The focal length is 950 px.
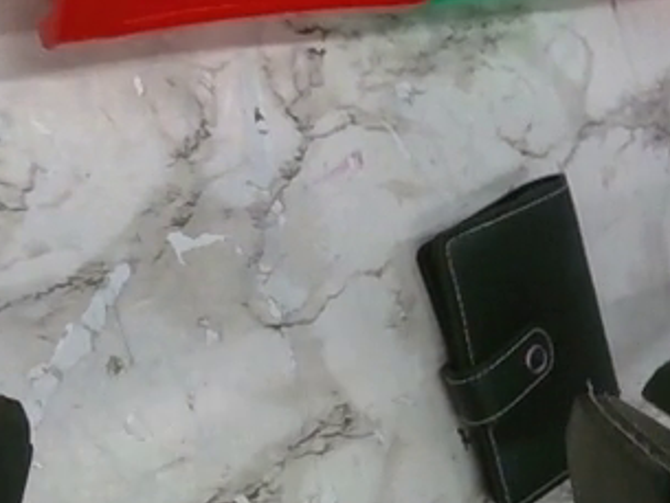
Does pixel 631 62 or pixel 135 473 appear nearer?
pixel 135 473

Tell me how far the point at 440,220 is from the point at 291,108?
7.2cm

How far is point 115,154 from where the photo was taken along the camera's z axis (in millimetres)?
252

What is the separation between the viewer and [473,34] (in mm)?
344

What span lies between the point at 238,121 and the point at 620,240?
195 millimetres

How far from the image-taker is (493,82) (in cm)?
35.0

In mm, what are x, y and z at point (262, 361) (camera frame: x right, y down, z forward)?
(-21, 32, 280)

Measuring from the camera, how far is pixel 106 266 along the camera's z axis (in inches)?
9.83

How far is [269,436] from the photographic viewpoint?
0.919 feet

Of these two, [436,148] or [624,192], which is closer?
[436,148]

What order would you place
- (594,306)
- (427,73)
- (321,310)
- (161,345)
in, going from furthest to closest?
(594,306), (427,73), (321,310), (161,345)

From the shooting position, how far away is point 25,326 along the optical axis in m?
0.23

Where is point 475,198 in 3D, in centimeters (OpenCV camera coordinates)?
(5.1, -1.9, 34.2)

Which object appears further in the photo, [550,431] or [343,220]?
[550,431]

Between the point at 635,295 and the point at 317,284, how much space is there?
0.572 ft

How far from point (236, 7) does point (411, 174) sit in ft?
0.34

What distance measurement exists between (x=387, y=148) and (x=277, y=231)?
53mm

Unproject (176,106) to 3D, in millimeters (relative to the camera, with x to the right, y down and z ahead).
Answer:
(-43, -40, 265)

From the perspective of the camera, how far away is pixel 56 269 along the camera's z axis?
0.24m

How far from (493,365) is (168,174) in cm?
12.6

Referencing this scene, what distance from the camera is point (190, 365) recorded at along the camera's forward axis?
0.866 ft

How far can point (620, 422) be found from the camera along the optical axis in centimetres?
12.6

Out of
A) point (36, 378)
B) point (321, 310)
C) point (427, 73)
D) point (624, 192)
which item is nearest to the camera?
point (36, 378)
